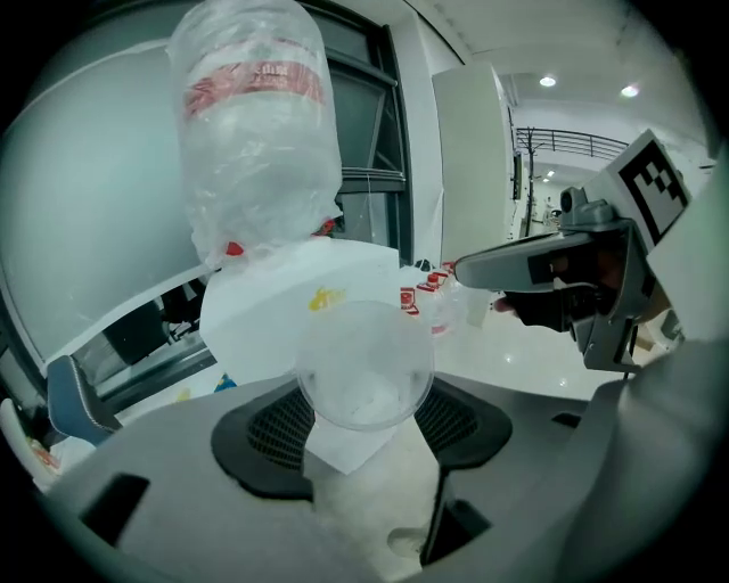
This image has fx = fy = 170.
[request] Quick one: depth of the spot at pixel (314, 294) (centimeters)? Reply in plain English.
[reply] The spot at pixel (314, 294) appears at a camera distance of 19.6 cm.
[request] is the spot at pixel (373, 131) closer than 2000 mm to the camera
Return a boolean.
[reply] True
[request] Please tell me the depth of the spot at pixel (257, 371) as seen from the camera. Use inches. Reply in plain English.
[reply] Relative to the camera, the spot at pixel (257, 371) sits at a depth of 6.8 in.
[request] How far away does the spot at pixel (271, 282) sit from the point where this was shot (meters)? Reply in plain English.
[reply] Looking through the camera, the spot at pixel (271, 282) is about 0.183 m away.
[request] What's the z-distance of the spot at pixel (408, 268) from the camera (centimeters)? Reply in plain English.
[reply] The spot at pixel (408, 268) is at a depth of 140.5 cm.
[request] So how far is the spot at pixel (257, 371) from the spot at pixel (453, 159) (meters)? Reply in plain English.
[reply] distance from the spot at pixel (257, 371) to the spot at pixel (453, 159) is roughly 1.354 m
